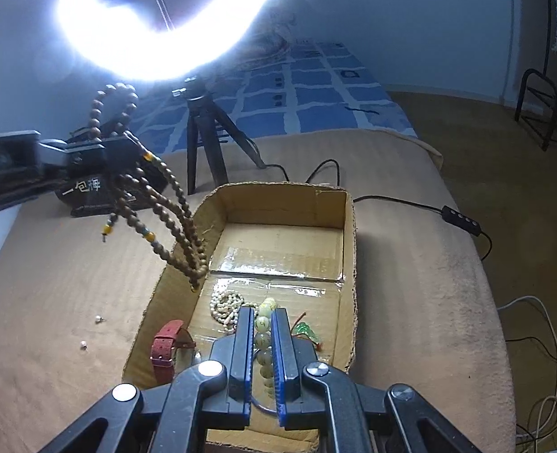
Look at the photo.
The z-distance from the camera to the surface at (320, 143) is 0.48 m.
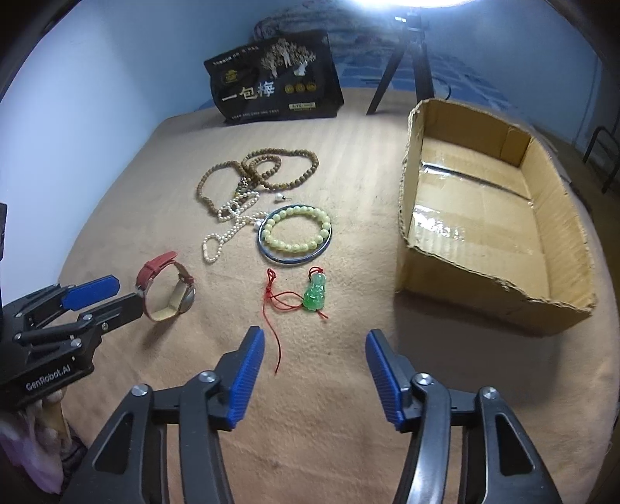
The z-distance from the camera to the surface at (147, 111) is 0.43 m.
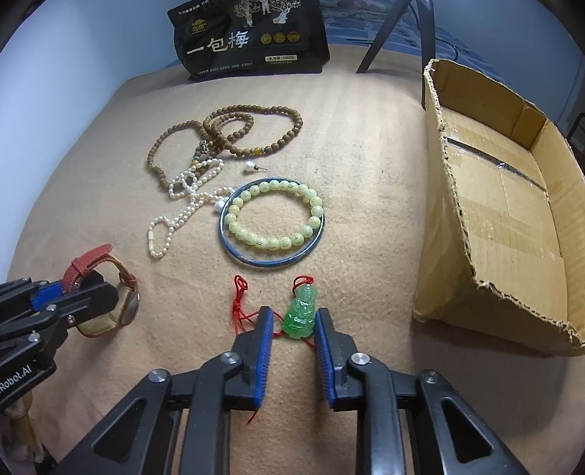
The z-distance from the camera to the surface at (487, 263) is 0.11 m.
